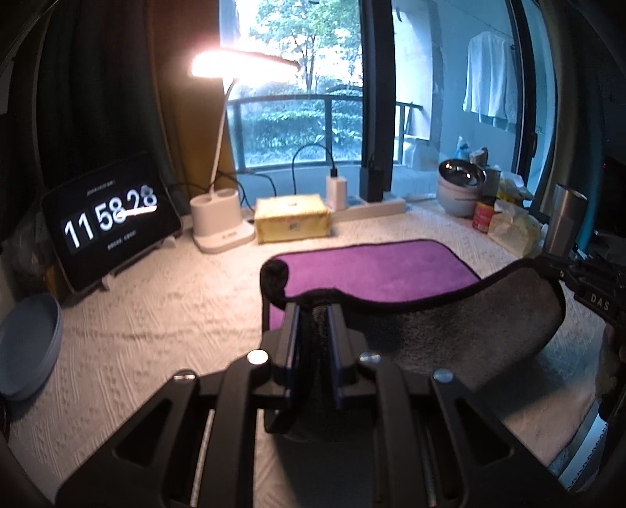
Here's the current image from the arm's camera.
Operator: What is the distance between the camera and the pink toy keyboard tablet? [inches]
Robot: I can't see the pink toy keyboard tablet here.
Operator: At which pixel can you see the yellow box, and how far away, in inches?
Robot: (292, 219), 14.6 inches
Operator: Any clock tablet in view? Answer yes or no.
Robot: Yes
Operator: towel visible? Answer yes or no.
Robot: Yes
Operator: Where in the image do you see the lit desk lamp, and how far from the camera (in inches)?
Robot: (219, 219), 15.2 inches
